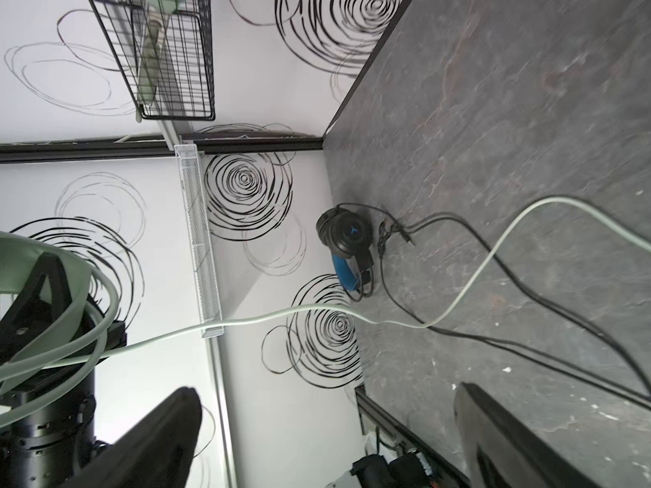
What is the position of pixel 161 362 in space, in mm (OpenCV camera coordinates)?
(-410, 278, 686)

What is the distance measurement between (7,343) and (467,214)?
0.49 metres

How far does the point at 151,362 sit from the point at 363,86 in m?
0.79

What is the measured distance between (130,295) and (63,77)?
449 millimetres

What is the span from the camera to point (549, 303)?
0.29 metres

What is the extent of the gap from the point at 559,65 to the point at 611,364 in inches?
10.30

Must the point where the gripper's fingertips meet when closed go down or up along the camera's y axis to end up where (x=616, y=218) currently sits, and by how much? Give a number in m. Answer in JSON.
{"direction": "up", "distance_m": 0.070}

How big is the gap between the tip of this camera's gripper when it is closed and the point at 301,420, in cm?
80.1

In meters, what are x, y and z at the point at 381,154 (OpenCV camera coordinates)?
(0.113, -0.167, 0.545)

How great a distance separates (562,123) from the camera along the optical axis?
0.26 metres

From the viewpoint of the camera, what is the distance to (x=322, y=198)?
884mm

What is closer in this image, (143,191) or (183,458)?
(183,458)

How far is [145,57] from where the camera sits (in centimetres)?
26.4

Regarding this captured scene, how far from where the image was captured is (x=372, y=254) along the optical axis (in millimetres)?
628

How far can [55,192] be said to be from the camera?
2.201ft

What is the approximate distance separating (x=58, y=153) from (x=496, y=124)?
3.030 ft

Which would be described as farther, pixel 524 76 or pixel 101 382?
pixel 101 382

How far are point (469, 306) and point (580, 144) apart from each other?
221 mm

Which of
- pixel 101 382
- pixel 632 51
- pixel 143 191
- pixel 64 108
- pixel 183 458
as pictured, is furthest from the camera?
pixel 143 191

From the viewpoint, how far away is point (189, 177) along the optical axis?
2.349ft

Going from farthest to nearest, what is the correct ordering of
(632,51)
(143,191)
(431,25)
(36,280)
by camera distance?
(143,191)
(431,25)
(36,280)
(632,51)

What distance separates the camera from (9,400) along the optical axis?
0.695ft

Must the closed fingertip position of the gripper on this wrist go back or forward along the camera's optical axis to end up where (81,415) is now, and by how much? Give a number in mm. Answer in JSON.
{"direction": "forward", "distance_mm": 162}

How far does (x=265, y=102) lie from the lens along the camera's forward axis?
2.275 feet

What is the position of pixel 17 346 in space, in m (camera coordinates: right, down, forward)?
(-0.258, 0.081, 0.229)

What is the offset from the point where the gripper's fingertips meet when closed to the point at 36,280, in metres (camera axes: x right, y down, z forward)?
(-0.253, -0.020, 0.146)

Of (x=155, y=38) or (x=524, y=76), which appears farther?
(x=524, y=76)
